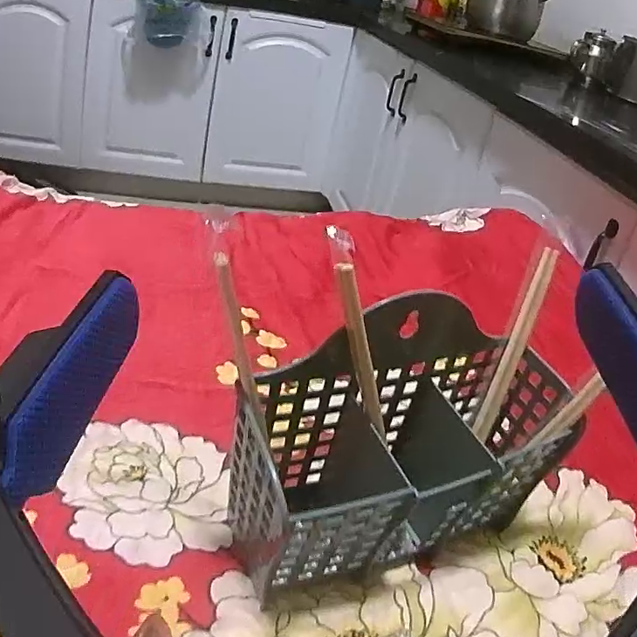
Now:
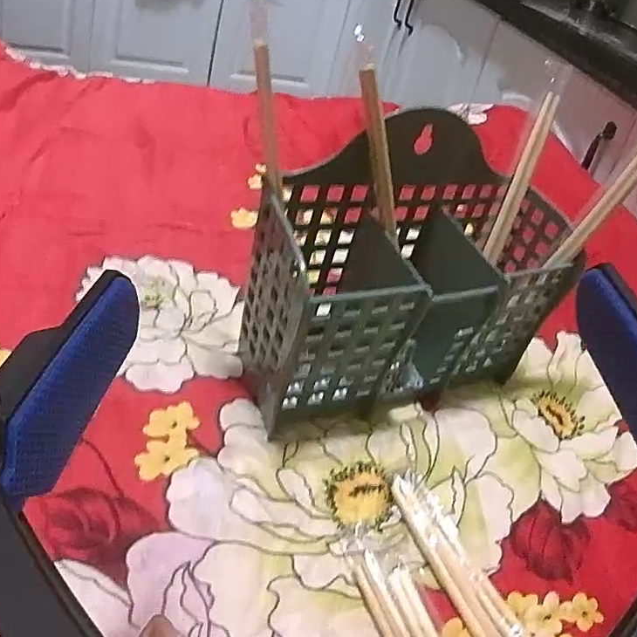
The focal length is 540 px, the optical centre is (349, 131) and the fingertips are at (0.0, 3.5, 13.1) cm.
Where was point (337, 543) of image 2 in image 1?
out of view
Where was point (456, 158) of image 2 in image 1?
[447, 333]
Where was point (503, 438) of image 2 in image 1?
[500, 592]
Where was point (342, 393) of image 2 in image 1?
[333, 569]
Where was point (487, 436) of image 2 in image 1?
[484, 593]
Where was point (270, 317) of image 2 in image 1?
[256, 500]
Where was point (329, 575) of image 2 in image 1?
out of view
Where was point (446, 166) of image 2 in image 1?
[434, 343]
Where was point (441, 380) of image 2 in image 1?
[437, 542]
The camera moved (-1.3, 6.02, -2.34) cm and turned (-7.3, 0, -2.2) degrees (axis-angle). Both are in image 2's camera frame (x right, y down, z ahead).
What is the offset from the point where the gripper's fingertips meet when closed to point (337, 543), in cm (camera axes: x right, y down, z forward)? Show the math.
In image 1: out of view, so can't triangulate
Estimated depth ≈ 19.8 cm
Right of the camera ≈ -0.6 cm
Down from the camera ≈ 19.3 cm
From the fingertips = (right, down, depth) − fingertips = (-0.6, 19.3, 19.8) − (0.0, 3.5, 13.1) = (-0.6, 15.8, 6.7) cm
If I closed now, would that point be between the fingertips? no
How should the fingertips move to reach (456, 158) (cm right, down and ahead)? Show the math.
In image 1: (447, 333)
Lens distortion: too large to triangulate
Estimated depth ≈ 30.7 cm
Right of the camera = (x − centre x) × depth / focal length = (456 − 349) × 30.7 / 540 = 6.1 cm
Down from the camera = (y − centre y) × depth / focal length = (158 − 131) × 30.7 / 540 = 1.5 cm
From the fingertips = (right, down, depth) − fingertips = (6.1, 1.5, 30.7) − (0.0, 3.5, 13.1) = (6.1, -2.0, 17.6) cm
If I closed now, would that point be between the fingertips? no
